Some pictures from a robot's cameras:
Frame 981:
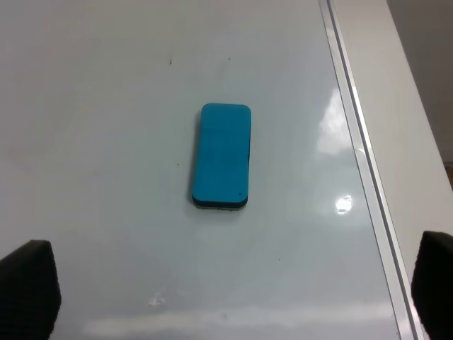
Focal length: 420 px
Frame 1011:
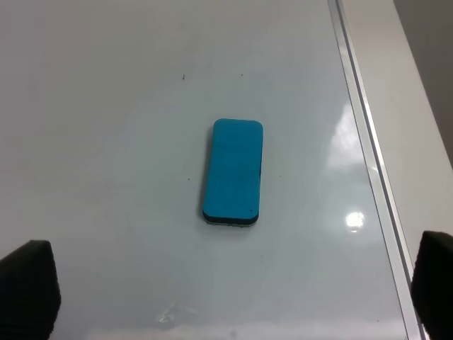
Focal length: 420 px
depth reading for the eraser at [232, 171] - 396 mm
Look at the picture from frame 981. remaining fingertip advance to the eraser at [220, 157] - 272 mm
